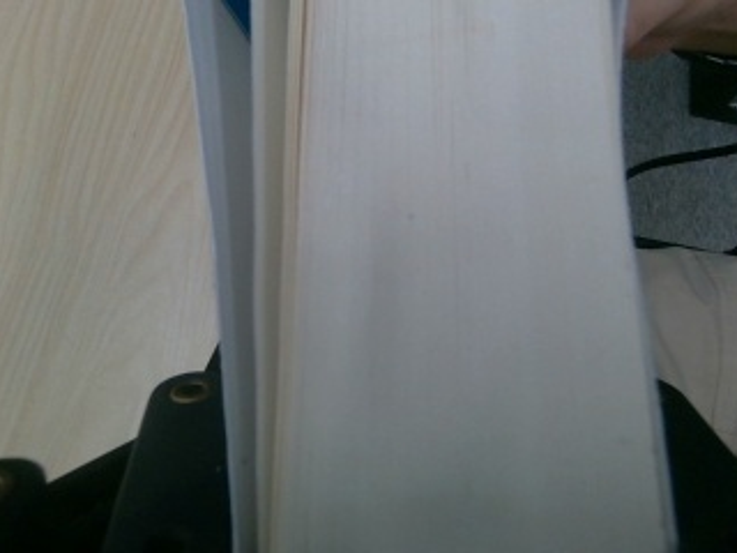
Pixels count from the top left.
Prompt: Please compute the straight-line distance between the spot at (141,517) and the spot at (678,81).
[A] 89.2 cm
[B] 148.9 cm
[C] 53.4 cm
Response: [B]

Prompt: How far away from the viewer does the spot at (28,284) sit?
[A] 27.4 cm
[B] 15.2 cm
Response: [A]

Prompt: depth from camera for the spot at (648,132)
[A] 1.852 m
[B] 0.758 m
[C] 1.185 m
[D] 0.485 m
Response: [C]

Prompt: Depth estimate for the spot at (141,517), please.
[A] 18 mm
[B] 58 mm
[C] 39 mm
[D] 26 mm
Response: [B]

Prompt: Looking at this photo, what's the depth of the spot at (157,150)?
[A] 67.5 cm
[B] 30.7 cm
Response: [B]

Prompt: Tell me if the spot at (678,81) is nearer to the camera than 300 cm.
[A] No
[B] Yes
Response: [B]

